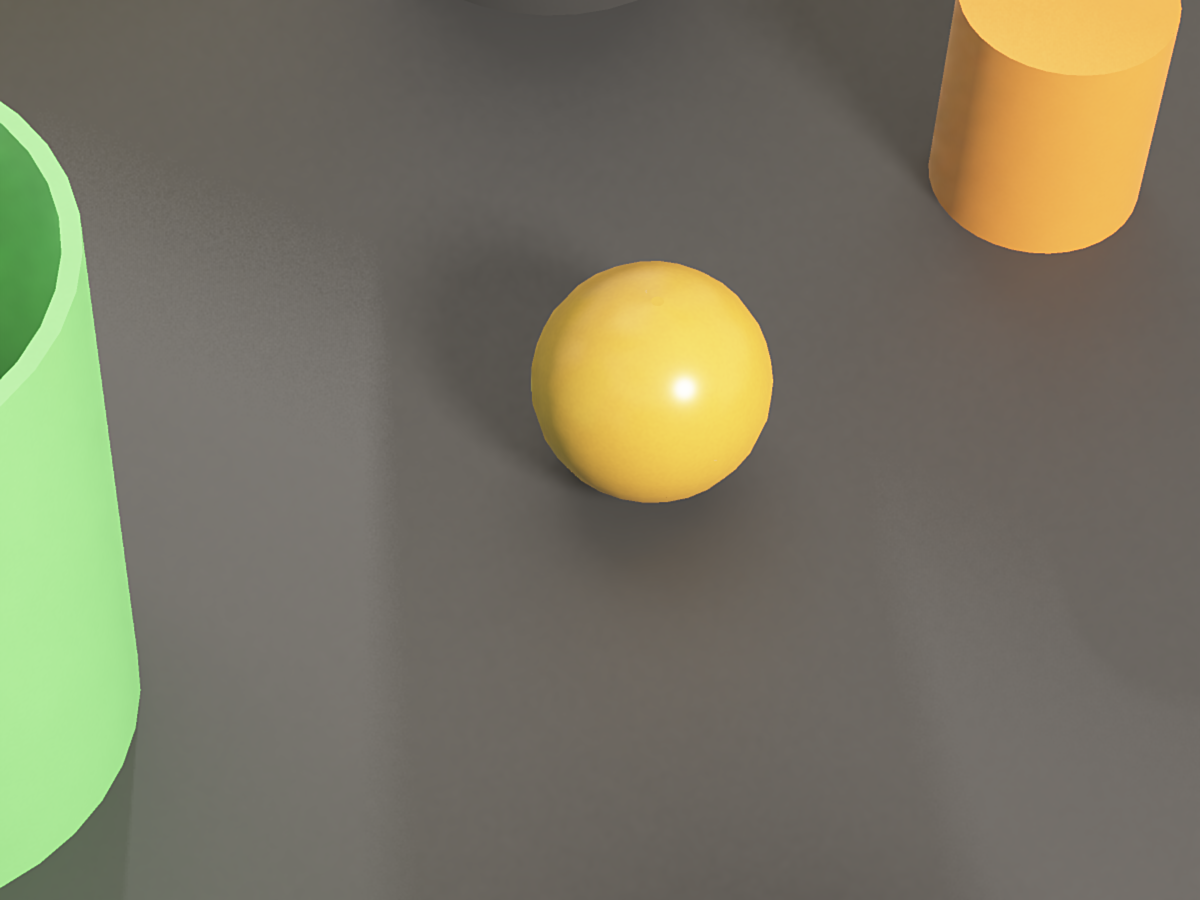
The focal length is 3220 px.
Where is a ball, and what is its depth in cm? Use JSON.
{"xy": [651, 381], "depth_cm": 55.0}
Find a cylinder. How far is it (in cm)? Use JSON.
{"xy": [1049, 117], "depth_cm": 59.5}
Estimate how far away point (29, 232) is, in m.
0.496
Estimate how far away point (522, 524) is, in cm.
57.7
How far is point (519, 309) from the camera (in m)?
0.609
